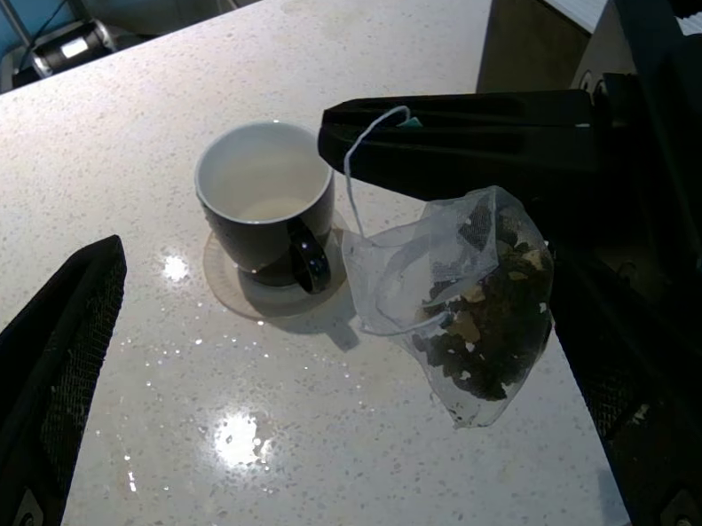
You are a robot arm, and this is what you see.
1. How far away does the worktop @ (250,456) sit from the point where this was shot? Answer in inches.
Its depth is about 14 in.
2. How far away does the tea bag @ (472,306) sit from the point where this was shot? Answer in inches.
Its depth is about 5 in.
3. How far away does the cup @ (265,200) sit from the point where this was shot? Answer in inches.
Its depth is about 16 in.
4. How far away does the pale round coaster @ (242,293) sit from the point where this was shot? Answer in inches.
Its depth is about 17 in.
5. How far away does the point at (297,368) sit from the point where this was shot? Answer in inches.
Its depth is about 16 in.
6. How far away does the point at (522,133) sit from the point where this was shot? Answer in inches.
Its depth is about 7 in.
